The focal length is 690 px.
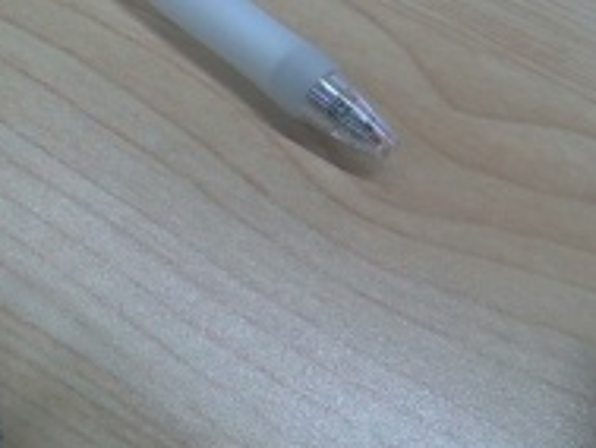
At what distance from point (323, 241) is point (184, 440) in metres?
0.04

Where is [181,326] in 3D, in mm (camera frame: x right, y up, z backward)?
(-18, -16, -104)

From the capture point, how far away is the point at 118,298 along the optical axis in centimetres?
10.6

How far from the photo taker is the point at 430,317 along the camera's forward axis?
0.351 feet

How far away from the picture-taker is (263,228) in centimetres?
11.3

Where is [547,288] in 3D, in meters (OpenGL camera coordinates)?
(0.039, -0.010, -0.110)

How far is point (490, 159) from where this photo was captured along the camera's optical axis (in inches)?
4.80

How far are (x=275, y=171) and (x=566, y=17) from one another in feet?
0.22

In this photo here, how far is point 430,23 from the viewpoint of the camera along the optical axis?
0.14 metres

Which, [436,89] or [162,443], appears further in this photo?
[436,89]

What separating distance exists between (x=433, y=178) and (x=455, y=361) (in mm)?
33

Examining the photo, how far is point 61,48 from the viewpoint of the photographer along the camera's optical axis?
5.19 inches

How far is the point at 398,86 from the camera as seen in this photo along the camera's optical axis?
0.425 ft

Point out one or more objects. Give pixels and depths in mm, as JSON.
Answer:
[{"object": "pen", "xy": [231, 17], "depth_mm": 124}]

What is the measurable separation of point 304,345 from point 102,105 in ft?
0.19

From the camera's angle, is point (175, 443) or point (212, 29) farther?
point (212, 29)

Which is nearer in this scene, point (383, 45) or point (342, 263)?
point (342, 263)

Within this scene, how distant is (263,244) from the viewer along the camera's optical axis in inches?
4.41
